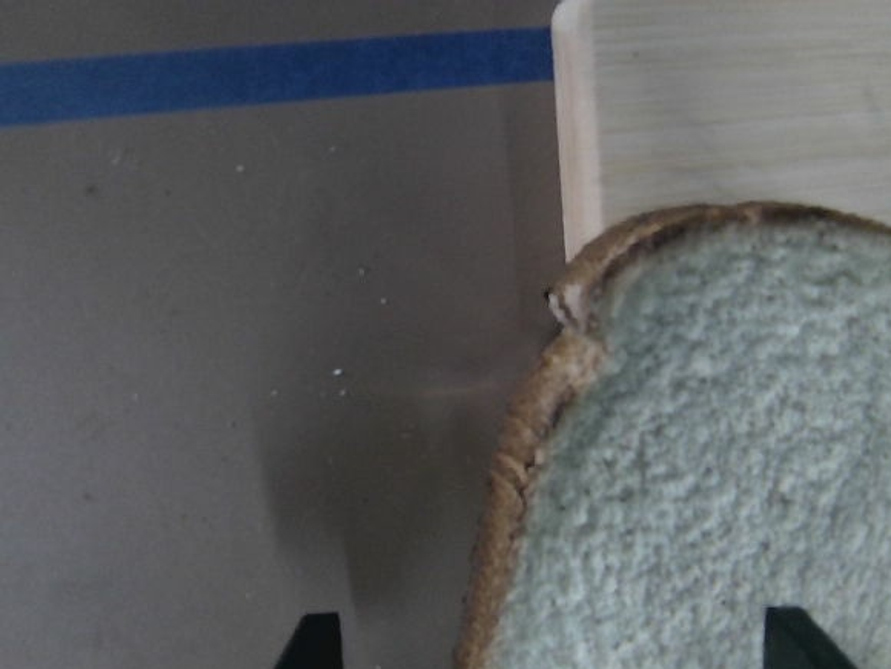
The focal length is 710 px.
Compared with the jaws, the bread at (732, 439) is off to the right.
